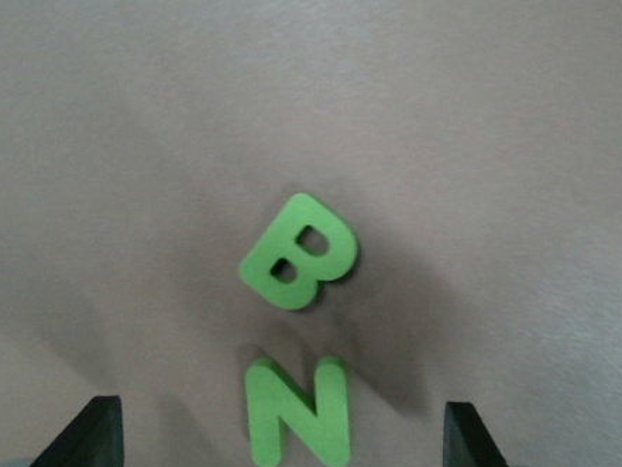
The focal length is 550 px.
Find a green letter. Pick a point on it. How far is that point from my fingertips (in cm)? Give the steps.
Where the fingertips would meet: pixel (284, 427), depth ≈ 16.4 cm
Green letter: pixel (278, 404), depth ≈ 15.9 cm
Forward = object depth - fingertip depth = 15.9 - 16.4 = -0.5 cm
Right of the fingertips ≈ -0.1 cm
Down from the fingertips ≈ -0.9 cm
Distance = √(forward² + right² + down²) = √((-0.5)² + (-0.1)² + (-0.9)²) = 1.0 cm
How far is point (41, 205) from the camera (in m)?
0.164
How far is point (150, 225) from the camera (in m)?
0.162
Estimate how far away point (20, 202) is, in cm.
16.5
